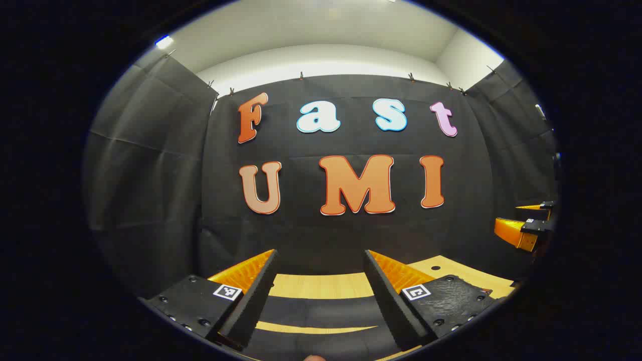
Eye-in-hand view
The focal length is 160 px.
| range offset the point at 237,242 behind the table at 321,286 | 0.147m. |
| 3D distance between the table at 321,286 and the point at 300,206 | 0.471m. |
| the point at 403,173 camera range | 0.688m. |
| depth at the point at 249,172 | 0.773m. |
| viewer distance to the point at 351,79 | 0.729m. |
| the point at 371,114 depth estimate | 0.714m. |
